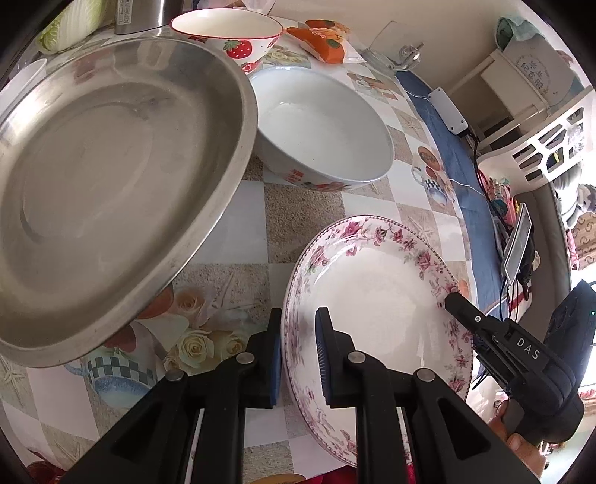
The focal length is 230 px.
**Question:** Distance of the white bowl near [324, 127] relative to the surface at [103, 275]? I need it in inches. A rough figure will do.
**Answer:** 8

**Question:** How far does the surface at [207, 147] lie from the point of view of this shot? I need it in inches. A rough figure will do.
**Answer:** 4

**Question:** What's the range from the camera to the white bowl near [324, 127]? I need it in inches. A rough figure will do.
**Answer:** 7

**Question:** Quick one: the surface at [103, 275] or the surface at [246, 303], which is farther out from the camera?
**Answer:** surface at [246, 303]

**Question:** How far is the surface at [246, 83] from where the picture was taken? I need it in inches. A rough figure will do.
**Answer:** 4

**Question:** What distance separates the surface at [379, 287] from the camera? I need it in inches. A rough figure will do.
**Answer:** 6

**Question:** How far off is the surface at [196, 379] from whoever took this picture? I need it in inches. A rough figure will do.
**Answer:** 3

